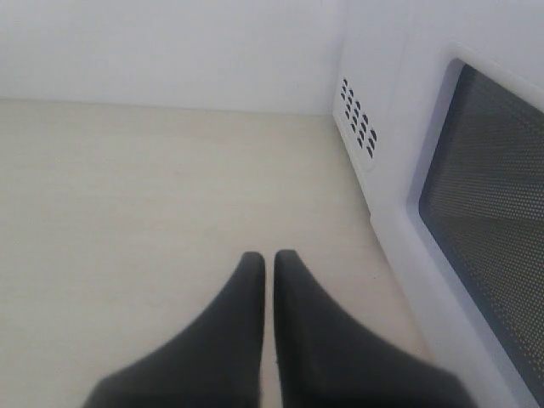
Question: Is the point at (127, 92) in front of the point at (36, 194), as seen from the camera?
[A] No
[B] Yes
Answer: A

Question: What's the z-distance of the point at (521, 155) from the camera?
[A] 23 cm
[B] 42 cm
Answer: A

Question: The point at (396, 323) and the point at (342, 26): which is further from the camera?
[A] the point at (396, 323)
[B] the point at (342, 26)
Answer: B

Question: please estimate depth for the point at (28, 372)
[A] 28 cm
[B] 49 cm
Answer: A

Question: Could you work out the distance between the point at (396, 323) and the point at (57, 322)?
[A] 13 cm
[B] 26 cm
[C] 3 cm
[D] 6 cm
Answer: B

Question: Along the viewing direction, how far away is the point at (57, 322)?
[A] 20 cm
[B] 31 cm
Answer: B

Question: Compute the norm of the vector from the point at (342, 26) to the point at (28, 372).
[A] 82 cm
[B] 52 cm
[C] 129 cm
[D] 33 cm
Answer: B

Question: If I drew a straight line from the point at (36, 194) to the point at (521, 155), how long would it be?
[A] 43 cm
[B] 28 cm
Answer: A

